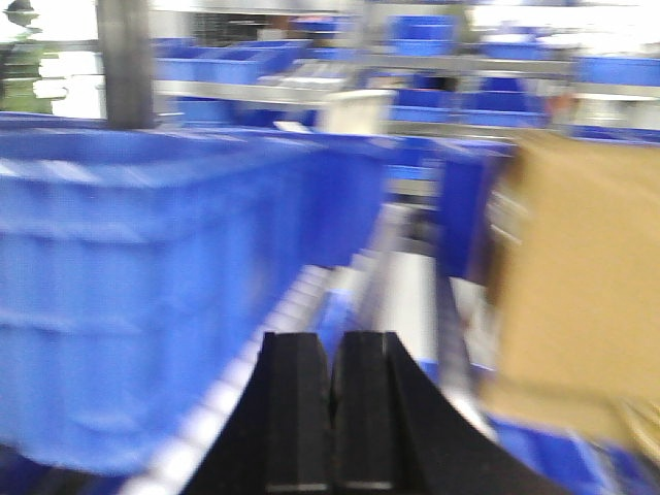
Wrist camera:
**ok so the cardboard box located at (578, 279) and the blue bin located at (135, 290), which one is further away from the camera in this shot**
the cardboard box

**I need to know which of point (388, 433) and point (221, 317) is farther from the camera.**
point (221, 317)

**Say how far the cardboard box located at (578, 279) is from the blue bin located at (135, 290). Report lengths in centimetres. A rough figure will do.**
25 centimeters

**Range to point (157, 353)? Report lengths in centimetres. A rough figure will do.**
28 centimeters

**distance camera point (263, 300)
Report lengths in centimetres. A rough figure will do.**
47 centimeters

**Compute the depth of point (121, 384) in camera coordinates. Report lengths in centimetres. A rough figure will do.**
27 centimeters

